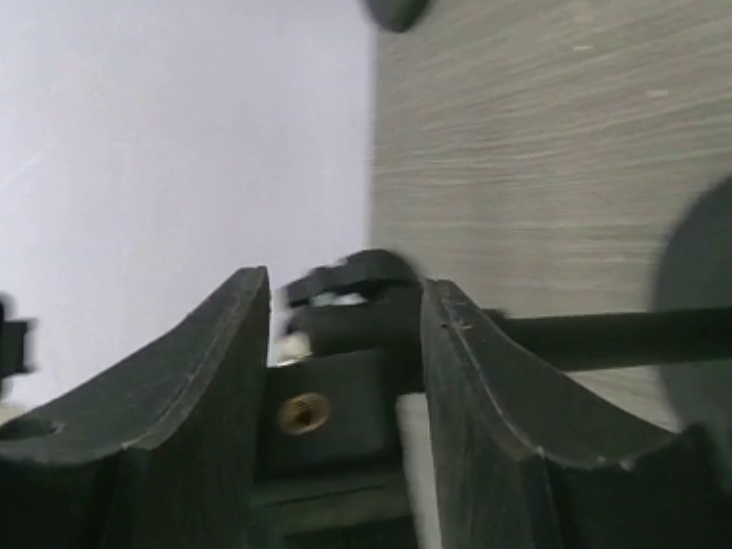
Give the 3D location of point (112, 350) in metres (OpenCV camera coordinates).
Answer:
(-0.195, 0.058, 0.589)

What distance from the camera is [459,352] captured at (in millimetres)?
106

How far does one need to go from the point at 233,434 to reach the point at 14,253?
1.658 ft

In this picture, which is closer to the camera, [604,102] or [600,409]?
[600,409]

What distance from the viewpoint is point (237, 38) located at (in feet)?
1.994

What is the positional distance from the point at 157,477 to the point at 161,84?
55.9 cm

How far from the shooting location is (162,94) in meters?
0.589

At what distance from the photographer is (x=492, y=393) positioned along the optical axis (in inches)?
3.56

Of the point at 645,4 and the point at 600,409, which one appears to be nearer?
the point at 600,409

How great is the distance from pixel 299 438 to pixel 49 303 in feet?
1.607

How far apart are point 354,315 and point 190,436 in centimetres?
9.9

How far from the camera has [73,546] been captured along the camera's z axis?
54mm

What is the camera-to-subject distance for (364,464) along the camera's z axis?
13.3cm

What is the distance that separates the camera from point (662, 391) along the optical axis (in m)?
0.295

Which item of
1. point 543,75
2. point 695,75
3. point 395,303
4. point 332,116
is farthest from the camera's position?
point 332,116

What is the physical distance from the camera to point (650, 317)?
0.235 meters

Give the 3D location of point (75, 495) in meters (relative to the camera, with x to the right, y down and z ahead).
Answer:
(-0.020, 0.015, 0.053)

